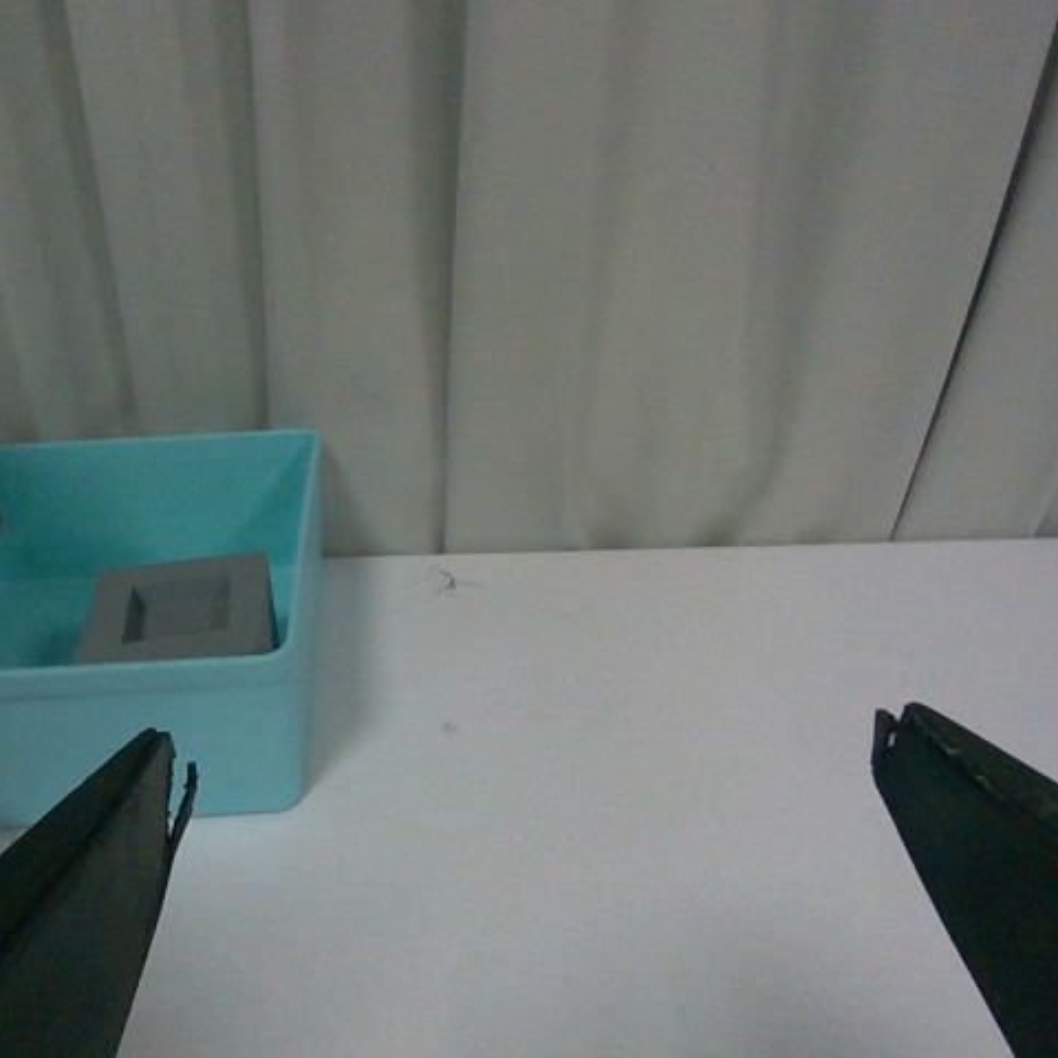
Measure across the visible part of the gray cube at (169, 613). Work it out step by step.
Real size ~ 8.9 cm
Opposite edges: (87, 623), (270, 601)
Apparent size = sqrt((270 - 87)**2 + (623 - 601)**2) = 184 px
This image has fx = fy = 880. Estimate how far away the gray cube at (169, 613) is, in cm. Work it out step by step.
Distance from the camera = focal length * real size / apparent size = 880 * 8.9 / 184 = 42.6 cm
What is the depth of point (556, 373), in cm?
53.9
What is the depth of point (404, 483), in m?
0.595
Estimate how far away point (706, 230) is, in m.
0.503
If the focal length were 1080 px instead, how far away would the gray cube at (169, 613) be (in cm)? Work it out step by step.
Distance from the camera = focal length * real size / apparent size = 1080 * 8.9 / 184 = 52.2 cm
